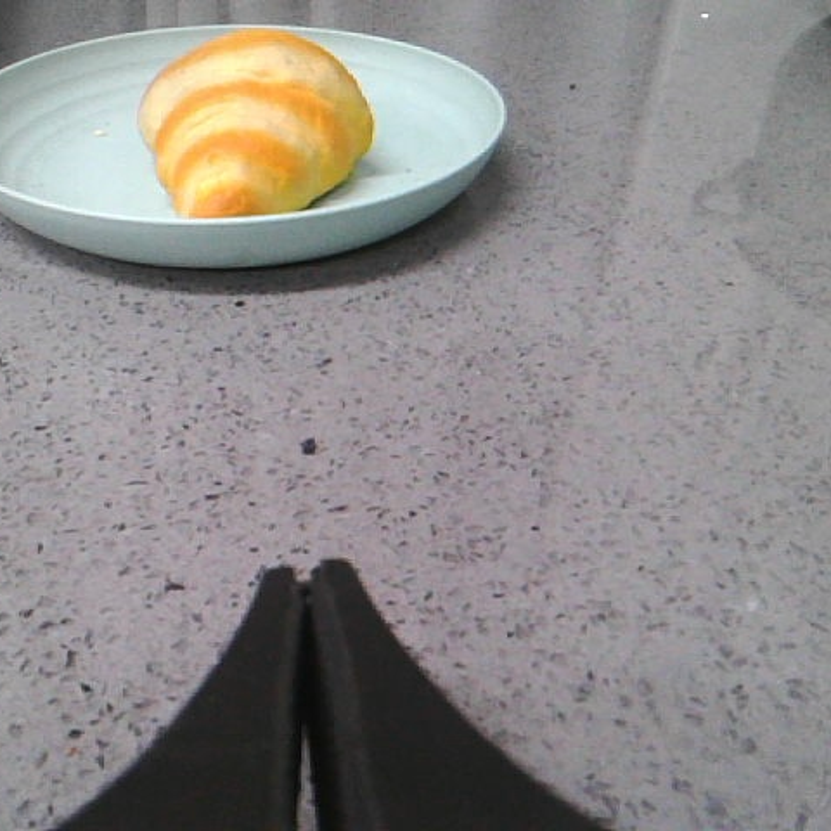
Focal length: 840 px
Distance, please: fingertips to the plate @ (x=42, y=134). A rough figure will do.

0.29 m away.

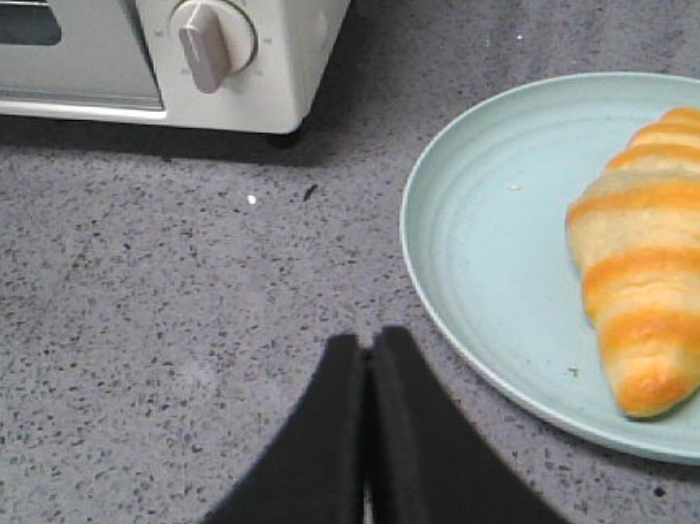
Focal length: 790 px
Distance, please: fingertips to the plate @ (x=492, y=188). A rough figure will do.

0.25 m away.

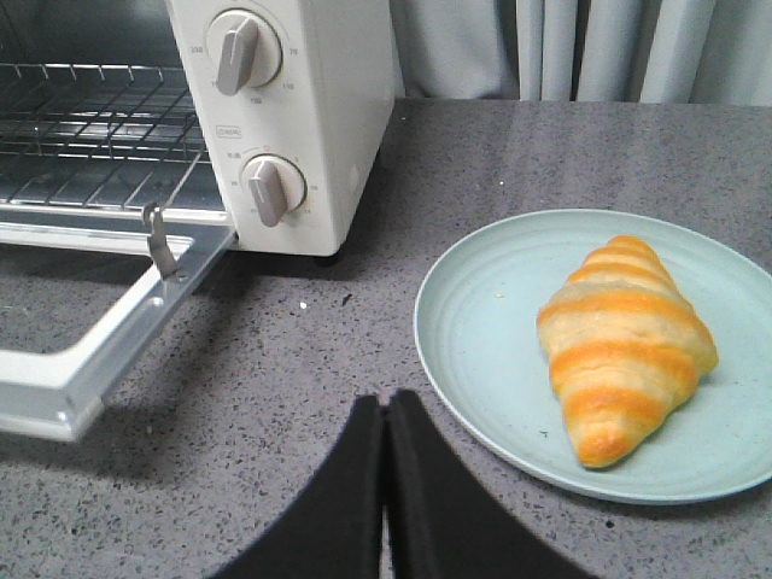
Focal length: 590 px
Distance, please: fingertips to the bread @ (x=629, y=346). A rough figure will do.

0.19 m away.

